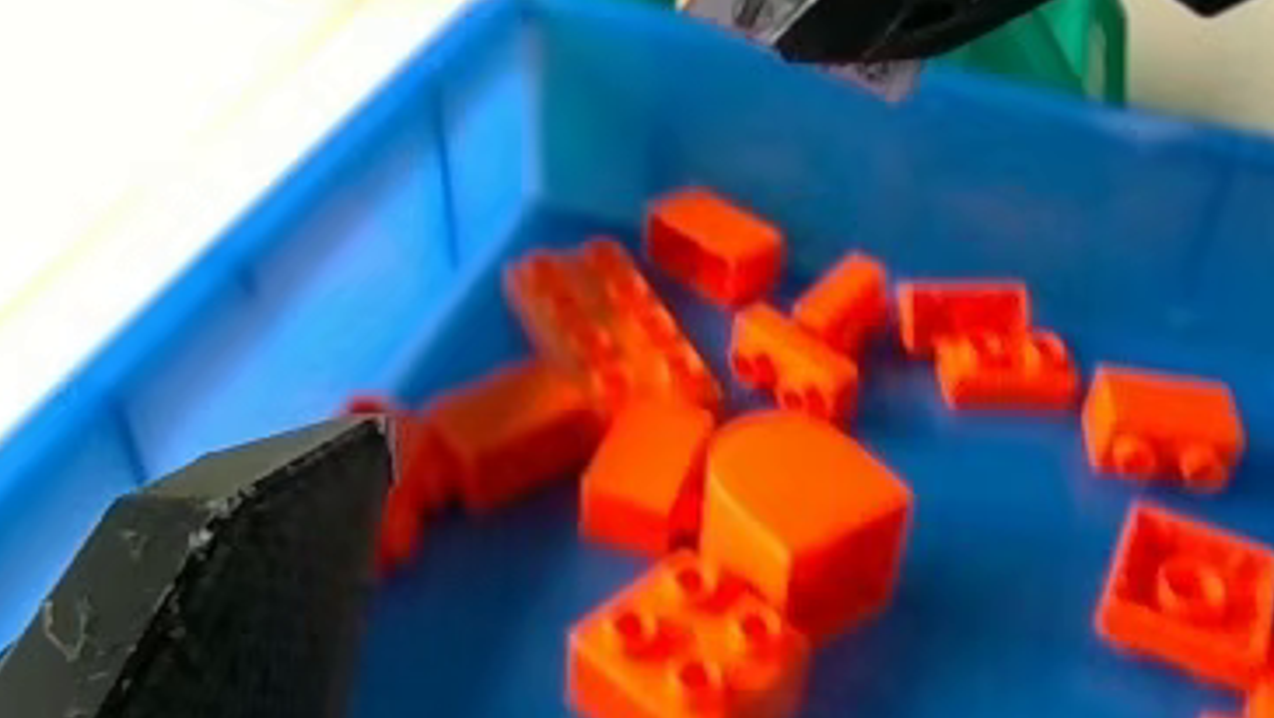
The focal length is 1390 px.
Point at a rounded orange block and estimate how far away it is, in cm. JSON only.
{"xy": [803, 520], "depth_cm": 24.3}
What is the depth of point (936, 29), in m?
0.25
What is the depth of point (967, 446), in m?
0.30
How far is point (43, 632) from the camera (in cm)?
6.6
